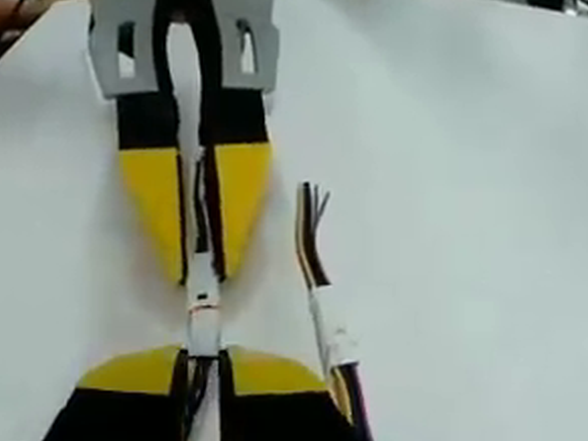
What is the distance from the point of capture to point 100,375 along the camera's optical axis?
9.5 centimetres

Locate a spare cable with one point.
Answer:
(326,318)

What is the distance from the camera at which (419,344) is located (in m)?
0.158

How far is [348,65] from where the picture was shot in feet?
1.089

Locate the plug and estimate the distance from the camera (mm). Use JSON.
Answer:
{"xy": [203, 322], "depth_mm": 138}

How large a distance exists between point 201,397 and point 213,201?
6.9 centimetres

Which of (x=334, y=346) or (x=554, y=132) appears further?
(x=554, y=132)

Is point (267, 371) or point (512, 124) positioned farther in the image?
point (512, 124)

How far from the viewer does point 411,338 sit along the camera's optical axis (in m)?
0.160

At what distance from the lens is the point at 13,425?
111 millimetres

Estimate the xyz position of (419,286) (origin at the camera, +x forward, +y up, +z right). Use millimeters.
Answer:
(179, -29, 55)

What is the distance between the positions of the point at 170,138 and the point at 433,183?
15.0 centimetres

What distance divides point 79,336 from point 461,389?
0.145m

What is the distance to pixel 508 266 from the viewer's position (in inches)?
7.51

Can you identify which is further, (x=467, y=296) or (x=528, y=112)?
(x=528, y=112)

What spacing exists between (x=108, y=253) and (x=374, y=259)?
4.60 inches

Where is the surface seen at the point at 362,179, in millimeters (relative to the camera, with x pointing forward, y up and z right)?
(227, 21, 37)

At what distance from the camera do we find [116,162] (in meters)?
0.218

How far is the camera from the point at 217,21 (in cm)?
15.6
